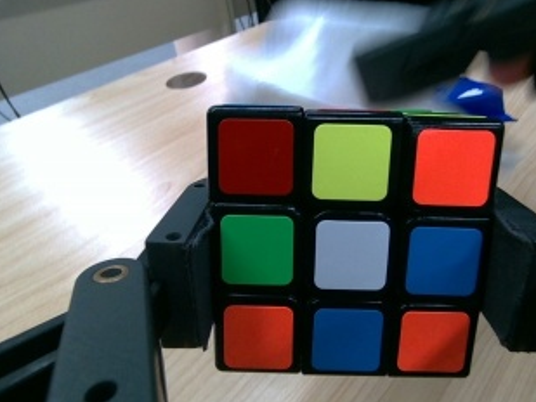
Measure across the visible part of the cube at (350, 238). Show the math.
Physical size ≈ 6.0 cm
Opposite edges: (345, 373), (355, 111)
Size in the image = √((355 - 345)² + (373 - 111)²) = 262 px
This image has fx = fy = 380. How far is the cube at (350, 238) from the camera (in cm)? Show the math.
Depth = focal length × physical size / size in the image = 380 × 6.0 / 262 = 8.7 cm
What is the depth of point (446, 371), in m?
0.087
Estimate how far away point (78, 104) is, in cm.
42.7
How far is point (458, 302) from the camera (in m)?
0.084
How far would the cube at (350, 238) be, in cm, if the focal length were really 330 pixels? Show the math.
Depth = focal length × physical size / size in the image = 330 × 6.0 / 262 = 7.6 cm
